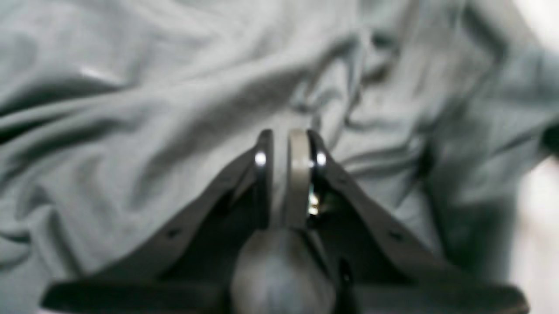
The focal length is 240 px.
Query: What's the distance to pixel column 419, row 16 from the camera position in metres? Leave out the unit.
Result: 0.181
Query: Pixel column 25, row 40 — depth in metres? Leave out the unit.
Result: 0.120
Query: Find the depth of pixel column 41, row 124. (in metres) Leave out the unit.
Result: 0.121
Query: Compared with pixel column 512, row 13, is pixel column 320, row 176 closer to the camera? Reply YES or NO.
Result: YES
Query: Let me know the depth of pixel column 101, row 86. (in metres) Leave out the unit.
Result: 0.130
